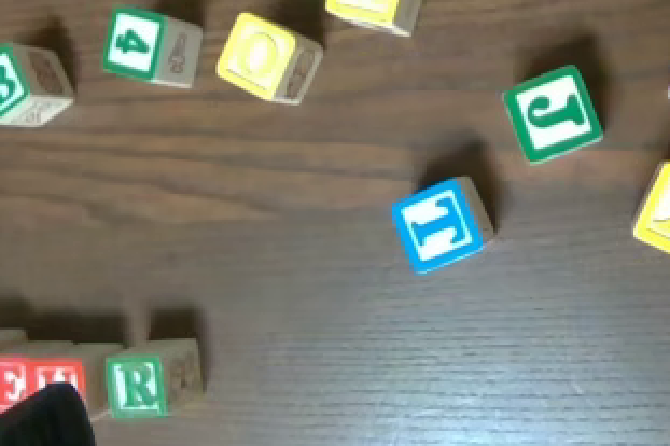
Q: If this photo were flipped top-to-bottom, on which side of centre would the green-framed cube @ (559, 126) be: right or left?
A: Right
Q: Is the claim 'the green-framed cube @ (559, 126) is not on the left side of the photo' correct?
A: Yes
